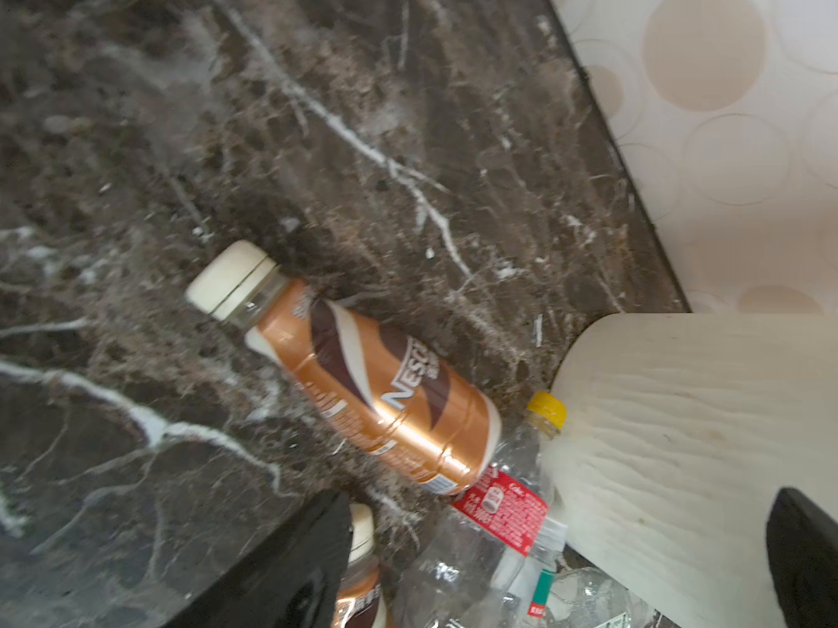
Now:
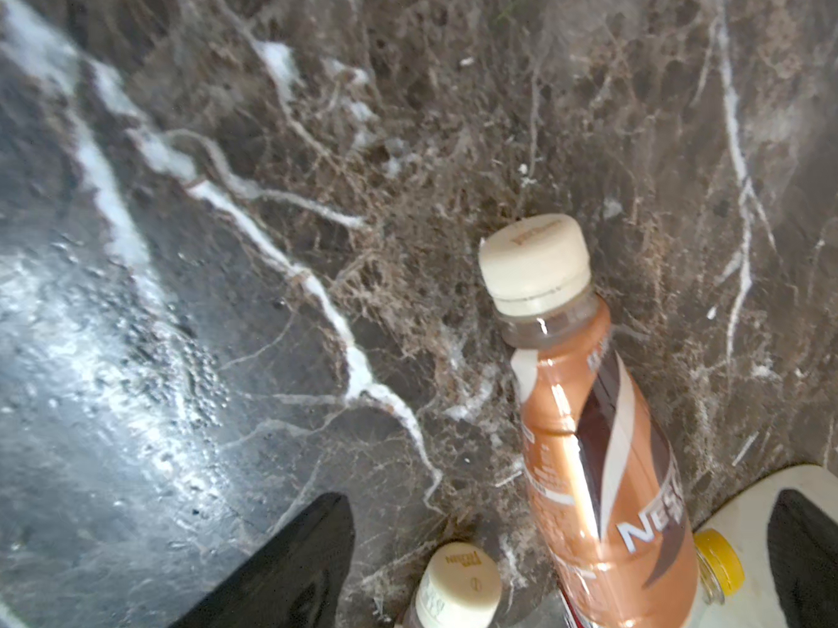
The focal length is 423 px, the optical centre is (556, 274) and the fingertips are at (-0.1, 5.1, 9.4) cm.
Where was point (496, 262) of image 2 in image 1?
[193, 289]
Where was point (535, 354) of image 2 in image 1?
[255, 328]
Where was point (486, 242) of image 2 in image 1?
[193, 286]
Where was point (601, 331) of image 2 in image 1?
[298, 291]
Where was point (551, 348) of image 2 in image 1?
[264, 318]
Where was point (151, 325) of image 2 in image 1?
out of view
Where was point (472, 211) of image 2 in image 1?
[174, 274]
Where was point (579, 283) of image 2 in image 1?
[261, 270]
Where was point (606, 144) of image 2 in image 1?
[254, 188]
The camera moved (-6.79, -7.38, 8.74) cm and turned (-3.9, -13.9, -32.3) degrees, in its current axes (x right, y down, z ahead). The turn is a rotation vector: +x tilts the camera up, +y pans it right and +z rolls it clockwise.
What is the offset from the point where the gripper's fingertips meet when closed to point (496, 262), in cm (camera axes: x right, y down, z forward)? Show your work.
Same point in image 1: (193, 289)
Lens distortion: small
Without the rotation = (193, 289) rotated by (3.9, 13.9, 32.3) degrees = (382, 117)
Parallax in y = 117 - 262 = -145 px
Pixels from centre = 117 - 274 = -157 px
Depth = (focal length · move down - pixels from centre · move ahead) / parallax = (423 · (-7.38) - (-157) · 8.74) / (-145) = (-3121.74 - (-1372.18)) / (-145) = -1749.56 / (-145) = 12.1 cm
Right of the camera = (x - centre x) · depth / focal length = (496 - 556) · 12.1 / 423 = -1.7 cm
Down from the camera = (y - centre y) · depth / focal length = (262 - 274) · 12.1 / 423 = -0.3 cm
From the fingertips = (right, down, depth) - fingertips = (-1.7, -0.3, 12.1) - (-0.1, 5.1, 9.4) = (-1.6, -5.4, 2.7) cm
Is that point where the fingertips would close? no
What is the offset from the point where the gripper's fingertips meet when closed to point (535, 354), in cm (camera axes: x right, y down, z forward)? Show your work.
Same point in image 1: (255, 328)
Lens distortion: small
Without the rotation = (255, 328) rotated by (3.9, 13.9, 32.3) degrees = (406, 173)
Parallax in y = 173 - 354 = -181 px
Pixels from centre = 173 - 274 = -101 px
Depth = (focal length · move down - pixels from centre · move ahead) / parallax = (423 · (-7.38) - (-101) · 8.74) / (-181) = (-3121.74 - (-882.74)) / (-181) = -2239 / (-181) = 12.4 cm
Right of the camera = (x - centre x) · depth / focal length = (535 - 556) · 12.4 / 423 = -0.6 cm
Down from the camera = (y - centre y) · depth / focal length = (354 - 274) · 12.4 / 423 = 2.3 cm
From the fingertips = (right, down, depth) - fingertips = (-0.6, 2.3, 12.4) - (-0.1, 5.1, 9.4) = (-0.5, -2.8, 3.0) cm
Is that point where the fingertips would close? no
